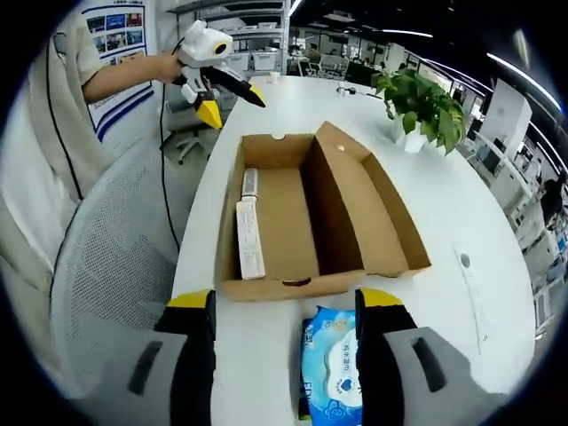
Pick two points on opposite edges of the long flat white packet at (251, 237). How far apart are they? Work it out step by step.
Actual size ≈ 2.7 cm
Endpoints: (238, 239), (259, 236)
Size in pixels = √((259 − 238)² + (239 − 236)²) = 21 px
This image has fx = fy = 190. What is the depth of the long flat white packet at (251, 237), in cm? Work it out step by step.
Distance = focal length × actual size / size in pixels = 190 × 2.7 / 21 = 24.4 cm
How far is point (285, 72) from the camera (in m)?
1.723
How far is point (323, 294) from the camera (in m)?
0.229
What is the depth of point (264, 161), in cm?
40.0
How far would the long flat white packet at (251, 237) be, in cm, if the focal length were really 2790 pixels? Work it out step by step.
Distance = focal length × actual size / size in pixels = 2790 × 2.7 / 21 = 358.7 cm
